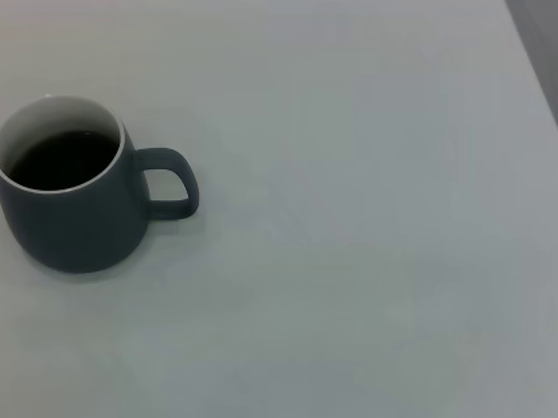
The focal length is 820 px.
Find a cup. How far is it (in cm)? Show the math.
Position in the image: (81, 215)
Endpoints: (36, 101), (134, 250)
Apparent span = √((134 - 36)² + (250 - 101)²) = 178 px
Actual span ≈ 11.7 cm
Distance = focal length × actual span / apparent span = 820 × 11.7 / 178 = 53.9 cm
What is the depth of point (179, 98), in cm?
63.9
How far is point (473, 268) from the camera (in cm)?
57.0
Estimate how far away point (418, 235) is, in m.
0.582
